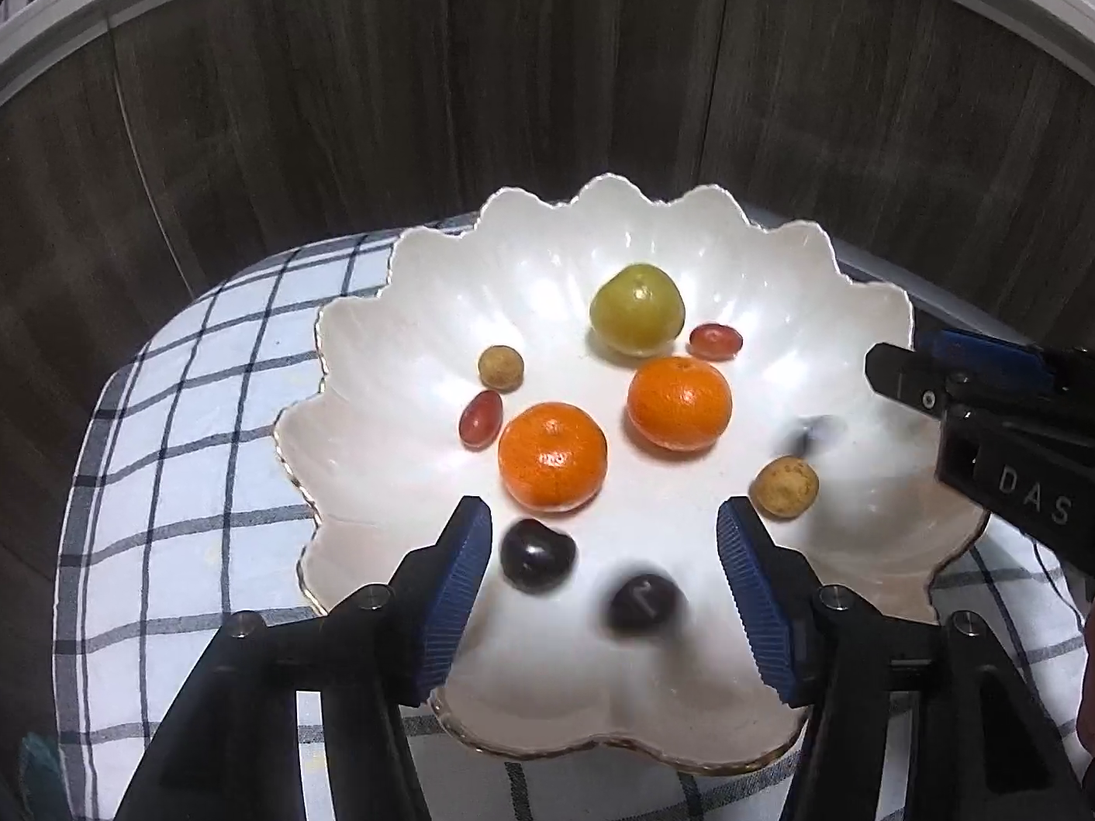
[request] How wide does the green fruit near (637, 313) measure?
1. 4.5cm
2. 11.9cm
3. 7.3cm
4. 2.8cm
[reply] 1
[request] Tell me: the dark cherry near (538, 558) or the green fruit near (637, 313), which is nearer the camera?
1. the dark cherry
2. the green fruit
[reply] 1
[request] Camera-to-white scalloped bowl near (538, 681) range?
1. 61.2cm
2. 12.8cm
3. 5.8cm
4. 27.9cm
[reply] 2
